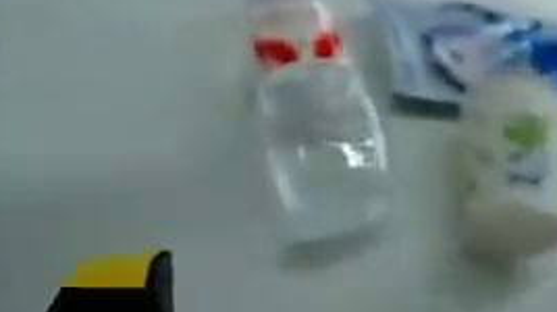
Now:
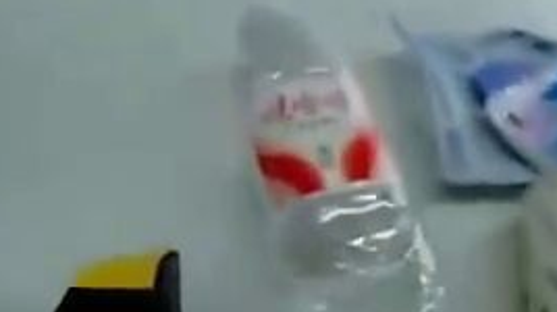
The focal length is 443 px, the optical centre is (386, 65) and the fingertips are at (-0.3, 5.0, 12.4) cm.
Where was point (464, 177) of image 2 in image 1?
[412, 93]
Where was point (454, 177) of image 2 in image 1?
[403, 91]
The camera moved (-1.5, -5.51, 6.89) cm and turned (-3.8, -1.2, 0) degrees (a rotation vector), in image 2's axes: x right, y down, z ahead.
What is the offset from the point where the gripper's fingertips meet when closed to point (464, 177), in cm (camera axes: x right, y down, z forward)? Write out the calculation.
In image 1: (412, 93)
Lens distortion: small
With the camera's turn undone = (412, 93) rotated by (3.8, 1.2, 0) degrees = (421, 64)
Disparity in y = 64 - 177 = -113 px
Pixels from centre = 64 - 65 = -1 px
Depth = (focal length · move down - pixels from centre · move ahead) / disparity = (443 · (-5.51) - (-1) · 6.89) / (-113) = (-2440.93 - (-6.89)) / (-113) = -2434.04 / (-113) = 21.5 cm
Right of the camera ≈ 3.9 cm
Down from the camera ≈ 5.6 cm
From the fingertips = (right, down, depth) - fingertips = (3.9, 5.6, 21.5) - (-0.3, 5.0, 12.4) = (4.2, 0.6, 9.1) cm
Is that point where the fingertips would close? no
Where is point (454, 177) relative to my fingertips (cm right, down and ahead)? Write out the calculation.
In image 1: (403, 91)
Lens distortion: small
With the camera's turn undone = (403, 91) rotated by (3.8, 1.2, 0) degrees = (412, 62)
Disparity in y = 62 - 177 = -115 px
Pixels from centre = 62 - 65 = -3 px
Depth = (focal length · move down - pixels from centre · move ahead) / disparity = (443 · (-5.51) - (-3) · 6.89) / (-115) = (-2440.93 - (-20.67)) / (-115) = -2420.26 / (-115) = 21.0 cm
Right of the camera ≈ 3.3 cm
Down from the camera ≈ 5.5 cm
From the fingertips = (right, down, depth) - fingertips = (3.3, 5.5, 21.0) - (-0.3, 5.0, 12.4) = (3.6, 0.5, 8.6) cm
Is that point where the fingertips would close? no
